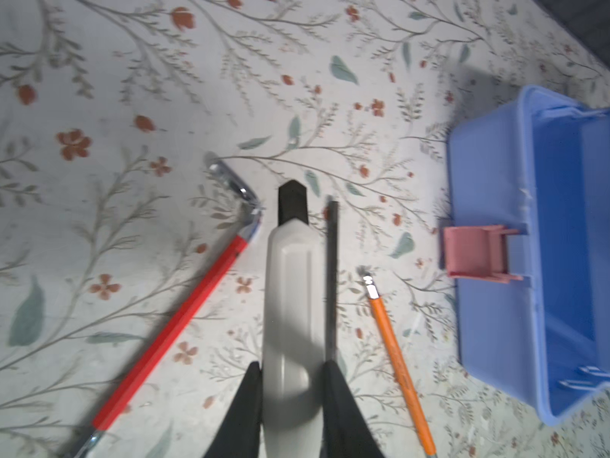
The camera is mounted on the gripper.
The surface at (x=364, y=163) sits 23.8 centimetres from the camera.
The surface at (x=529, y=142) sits 22.0 centimetres from the camera.
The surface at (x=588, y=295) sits 26.8 centimetres from the camera.
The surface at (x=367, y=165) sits 23.9 centimetres from the camera.
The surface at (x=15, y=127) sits 13.0 centimetres from the camera.
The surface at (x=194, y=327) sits 16.8 centimetres from the camera.
